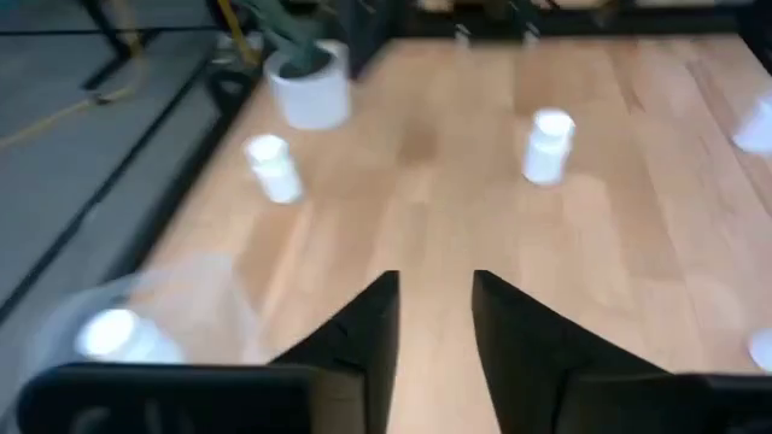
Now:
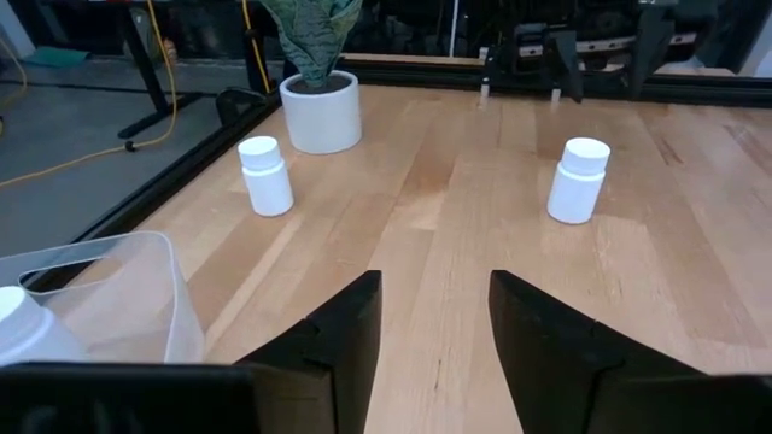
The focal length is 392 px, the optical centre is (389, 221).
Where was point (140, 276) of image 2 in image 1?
[190, 272]
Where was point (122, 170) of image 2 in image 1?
[99, 126]
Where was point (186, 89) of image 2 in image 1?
[139, 25]
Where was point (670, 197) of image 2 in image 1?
[628, 148]
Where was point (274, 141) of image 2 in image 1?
[278, 141]
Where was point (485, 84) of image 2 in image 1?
[461, 35]
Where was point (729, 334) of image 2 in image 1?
[659, 273]
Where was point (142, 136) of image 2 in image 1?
[108, 86]
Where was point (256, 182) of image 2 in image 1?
[269, 181]
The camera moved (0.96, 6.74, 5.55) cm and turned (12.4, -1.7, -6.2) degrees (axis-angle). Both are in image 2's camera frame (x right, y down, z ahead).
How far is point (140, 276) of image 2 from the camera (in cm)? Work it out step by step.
In image 1: (190, 272)
Lens distortion: small
Corrected for the turn = (190, 272) rotated by (-12.4, 1.7, 6.2) degrees = (186, 338)
Disparity in y = 338 - 276 = 62 px
Pixels from centre = 338 - 221 = 117 px
Depth = (focal length × move down - pixels from centre × move ahead) / disparity = (392 × 6.74 - 117 × 5.55) / 62 = (2642.08 - 649.35) / 62 = 1992.73 / 62 = 32.1 cm
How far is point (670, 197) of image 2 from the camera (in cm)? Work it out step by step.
In image 1: (628, 148)
Lens distortion: small
Corrected for the turn = (628, 148) rotated by (-12.4, 1.7, 6.2) degrees = (644, 260)
Disparity in y = 260 - 197 = 63 px
Pixels from centre = 260 - 221 = 39 px
Depth = (focal length × move down - pixels from centre × move ahead) / disparity = (392 × 6.74 - 39 × 5.55) / 63 = (2642.08 - 216.45) / 63 = 2425.63 / 63 = 38.5 cm
